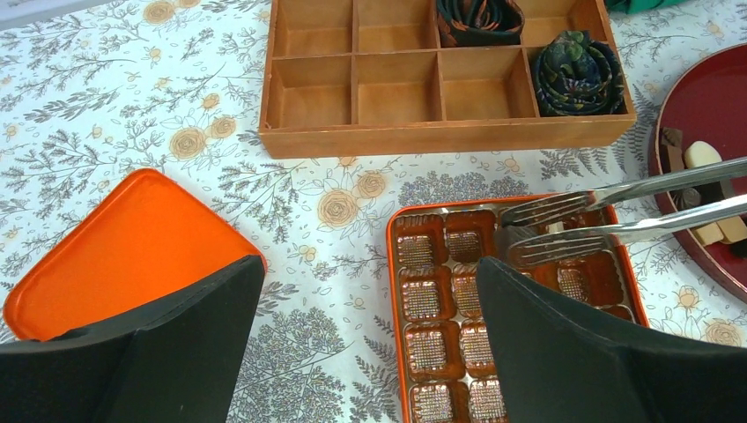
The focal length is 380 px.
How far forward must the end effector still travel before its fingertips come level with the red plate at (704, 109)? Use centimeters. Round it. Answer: approximately 25 centimeters
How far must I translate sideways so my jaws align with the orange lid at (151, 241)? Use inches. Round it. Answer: left: 8 inches
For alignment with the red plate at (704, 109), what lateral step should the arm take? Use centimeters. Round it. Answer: right: 34 centimeters
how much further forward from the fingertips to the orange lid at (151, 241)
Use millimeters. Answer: approximately 133 millimeters
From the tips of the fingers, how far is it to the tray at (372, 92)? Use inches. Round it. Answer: approximately 12 inches
